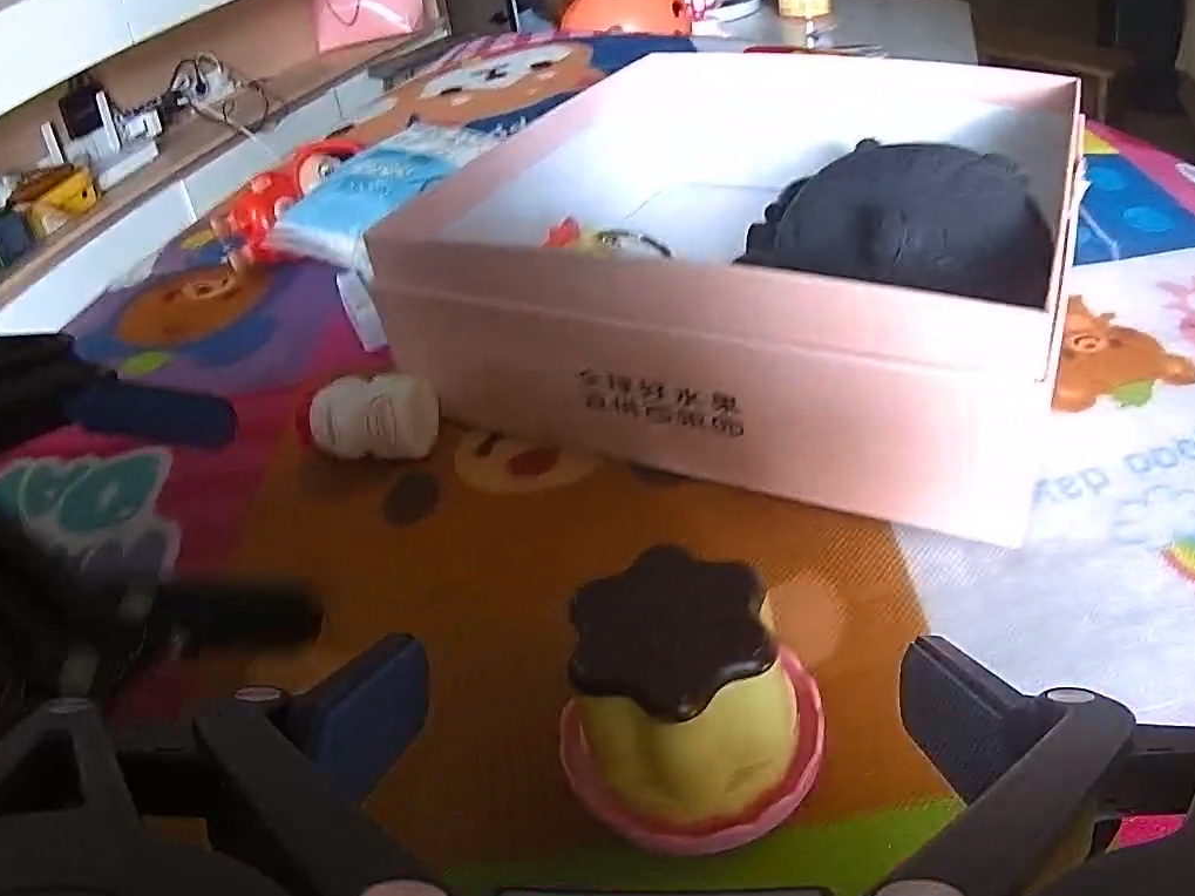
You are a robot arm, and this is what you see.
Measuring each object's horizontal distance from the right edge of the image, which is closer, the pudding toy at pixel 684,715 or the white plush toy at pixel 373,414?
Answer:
the pudding toy
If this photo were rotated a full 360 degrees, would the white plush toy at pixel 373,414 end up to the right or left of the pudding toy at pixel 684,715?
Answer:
left
